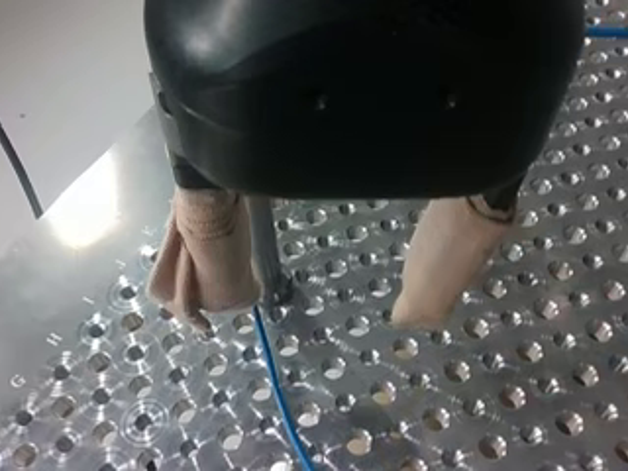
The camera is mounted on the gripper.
How far from the camera would you say point x=269, y=295 is in cm?
Answer: 23.7 centimetres
Work out how far the thin post at x=265, y=246 is from the camera's viewpoint. Report lengths in cm.
Answer: 21.5 centimetres
Judging from the image, how far is point x=519, y=273 from the thin post at x=265, y=246 in cm?
Answer: 10.4 centimetres
What's the 3D distance point x=197, y=354 to point x=269, y=295 in cm?
Answer: 3.6 centimetres
Compute the depth of point x=73, y=207 in camera coordinates. Report lengths in cm.
Answer: 27.4 centimetres
distance from camera to point x=497, y=369 in cm?
Answer: 21.8 centimetres
Distance of point x=497, y=369 relative to point x=391, y=212 in cm?
Answer: 8.1 centimetres
